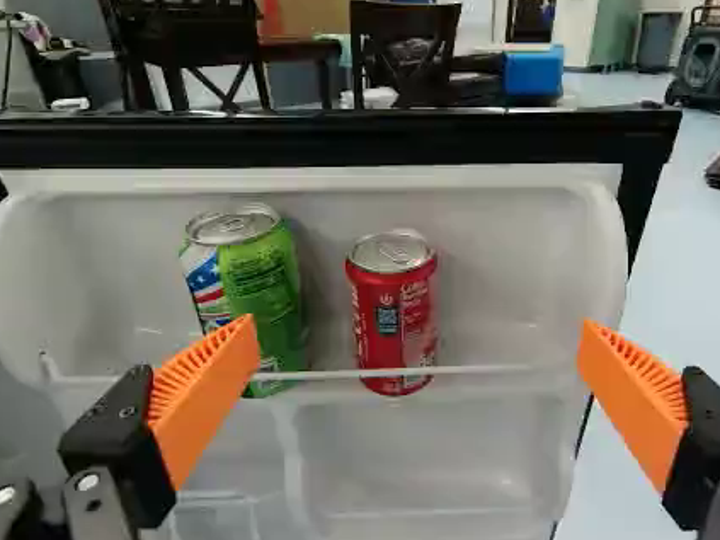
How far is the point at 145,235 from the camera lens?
30.2 cm

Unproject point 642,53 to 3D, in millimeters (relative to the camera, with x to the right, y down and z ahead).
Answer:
(4289, -3294, 5363)

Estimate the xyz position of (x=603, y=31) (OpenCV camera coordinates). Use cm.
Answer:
(359.7, -354.5, 529.2)

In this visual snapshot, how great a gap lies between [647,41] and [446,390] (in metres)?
7.394

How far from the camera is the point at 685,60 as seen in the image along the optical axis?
3.275m

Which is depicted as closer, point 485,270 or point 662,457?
point 662,457

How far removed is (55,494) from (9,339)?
7.85 inches

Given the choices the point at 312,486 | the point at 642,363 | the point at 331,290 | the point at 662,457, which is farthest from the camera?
the point at 312,486

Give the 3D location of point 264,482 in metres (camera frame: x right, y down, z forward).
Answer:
(-0.074, 0.170, 0.359)

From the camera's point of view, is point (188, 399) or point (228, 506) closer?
point (188, 399)

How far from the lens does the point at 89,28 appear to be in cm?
267.7

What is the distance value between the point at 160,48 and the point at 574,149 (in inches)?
75.43

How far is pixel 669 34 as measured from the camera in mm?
5023

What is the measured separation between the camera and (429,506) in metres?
0.387

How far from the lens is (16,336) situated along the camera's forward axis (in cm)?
27.6

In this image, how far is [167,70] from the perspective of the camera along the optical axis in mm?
1717

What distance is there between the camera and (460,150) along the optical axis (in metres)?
0.247

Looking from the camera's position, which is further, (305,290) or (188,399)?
(305,290)

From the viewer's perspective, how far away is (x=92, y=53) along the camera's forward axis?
8.626 feet

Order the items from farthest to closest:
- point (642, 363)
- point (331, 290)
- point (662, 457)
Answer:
1. point (331, 290)
2. point (642, 363)
3. point (662, 457)

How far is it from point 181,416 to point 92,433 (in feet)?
0.074

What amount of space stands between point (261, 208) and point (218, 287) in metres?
0.060

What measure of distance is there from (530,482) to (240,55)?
1.942 m
